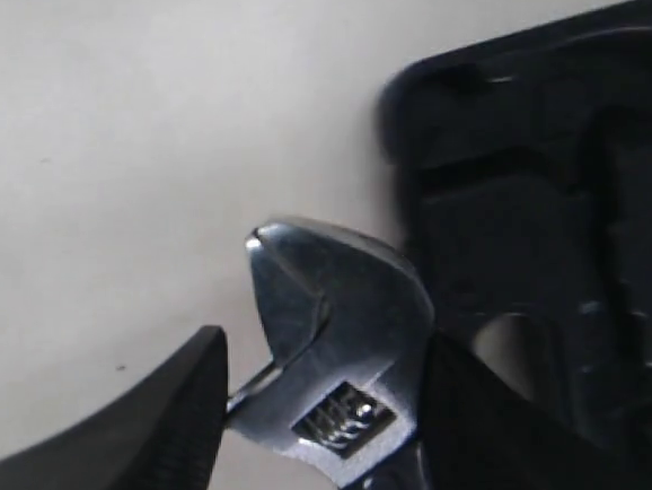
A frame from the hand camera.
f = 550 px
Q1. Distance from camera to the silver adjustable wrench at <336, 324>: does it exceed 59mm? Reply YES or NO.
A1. YES

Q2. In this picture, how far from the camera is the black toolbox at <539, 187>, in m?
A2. 0.179m

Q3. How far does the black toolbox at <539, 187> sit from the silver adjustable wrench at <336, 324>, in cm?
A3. 9.7cm

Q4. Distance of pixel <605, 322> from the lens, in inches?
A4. 8.0in

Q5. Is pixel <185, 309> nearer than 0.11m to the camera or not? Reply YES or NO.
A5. NO

